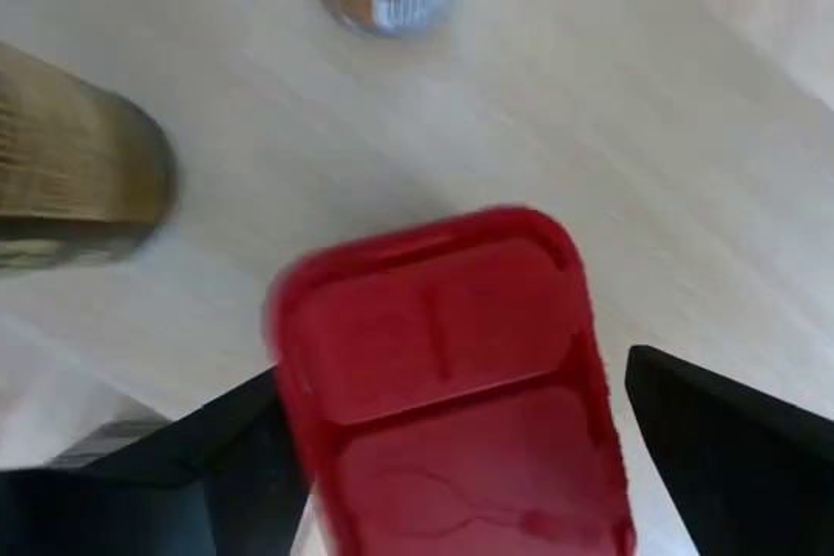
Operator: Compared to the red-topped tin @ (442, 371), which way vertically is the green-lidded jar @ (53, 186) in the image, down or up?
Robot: Up.
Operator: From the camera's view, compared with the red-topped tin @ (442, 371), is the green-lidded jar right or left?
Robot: Left.
